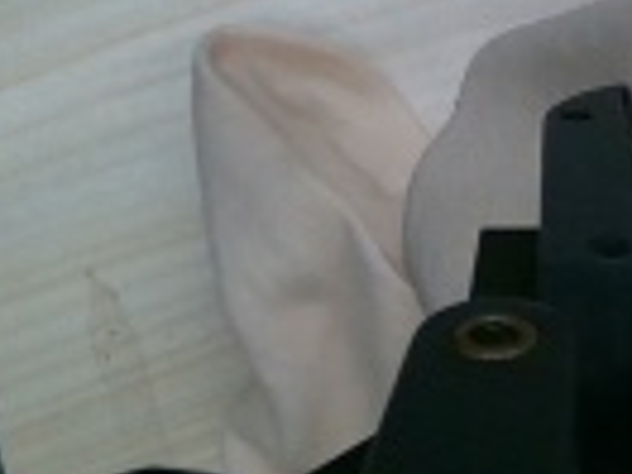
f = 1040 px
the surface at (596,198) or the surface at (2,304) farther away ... surface at (2,304)
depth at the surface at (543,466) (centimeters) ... 6.1
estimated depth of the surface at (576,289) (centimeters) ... 8.0
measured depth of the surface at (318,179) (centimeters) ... 25.0
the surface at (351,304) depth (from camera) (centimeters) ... 23.8
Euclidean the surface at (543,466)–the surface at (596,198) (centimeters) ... 3.3
